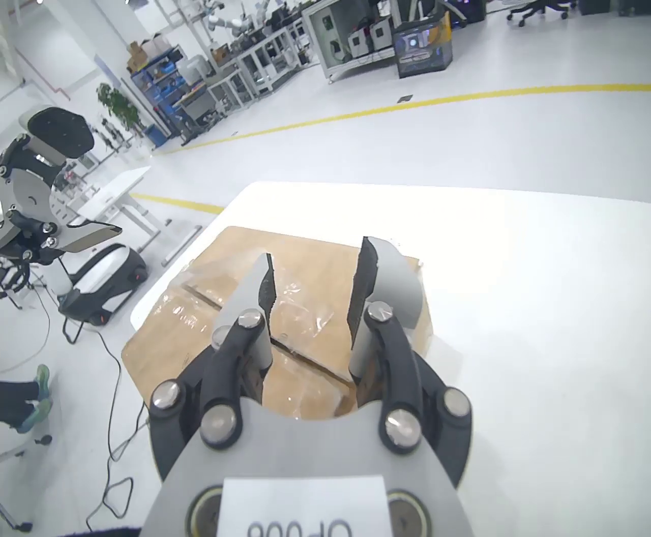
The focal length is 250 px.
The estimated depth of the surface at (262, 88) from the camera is 4303 millimeters.
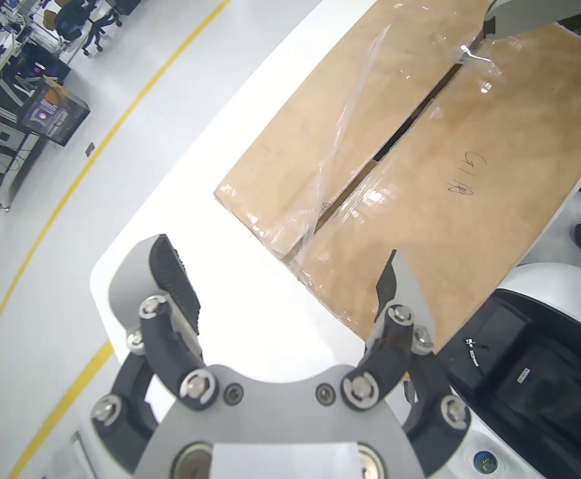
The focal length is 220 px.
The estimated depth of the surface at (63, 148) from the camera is 1985 millimeters.
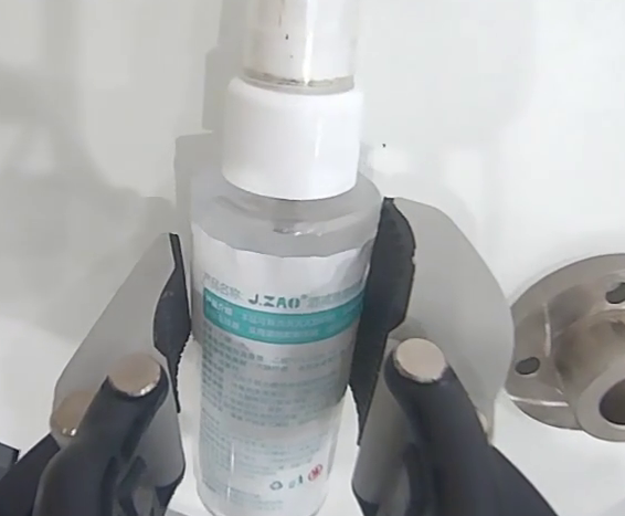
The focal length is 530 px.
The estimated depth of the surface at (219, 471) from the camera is 119 millimeters.
